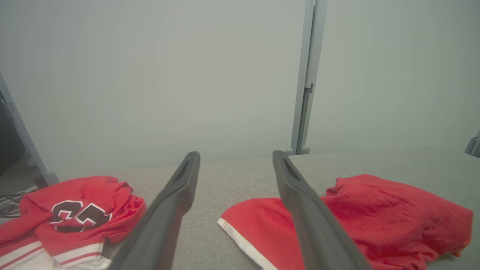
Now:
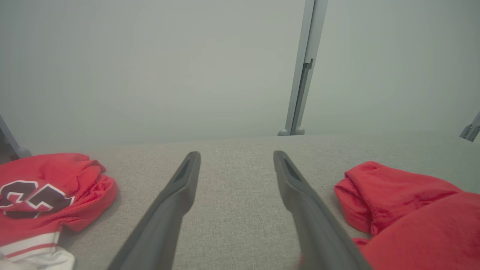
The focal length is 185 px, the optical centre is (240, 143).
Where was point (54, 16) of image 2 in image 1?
[85, 57]
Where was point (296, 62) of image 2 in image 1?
[298, 85]
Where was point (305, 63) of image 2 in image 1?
[306, 87]
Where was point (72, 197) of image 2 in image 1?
[110, 214]
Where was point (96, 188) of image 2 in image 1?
[129, 206]
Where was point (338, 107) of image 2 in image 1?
[340, 126]
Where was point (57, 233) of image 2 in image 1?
[101, 244]
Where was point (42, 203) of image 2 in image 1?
[87, 219]
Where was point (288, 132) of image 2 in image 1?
[293, 151]
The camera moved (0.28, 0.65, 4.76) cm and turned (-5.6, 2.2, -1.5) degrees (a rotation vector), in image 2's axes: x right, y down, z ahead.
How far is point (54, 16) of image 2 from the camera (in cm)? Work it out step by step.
In image 1: (85, 57)
Lens distortion: too large to triangulate
Depth by eye ≈ 44.8 cm
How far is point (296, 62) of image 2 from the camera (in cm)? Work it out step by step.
In image 1: (298, 85)
Lens distortion: small
Without the rotation = (298, 85) rotated by (5.6, -2.2, 1.5) degrees = (294, 67)
Shift in y = 67 − 62 = 5 px, too small to triangulate
Depth by eye ≈ 62.6 cm
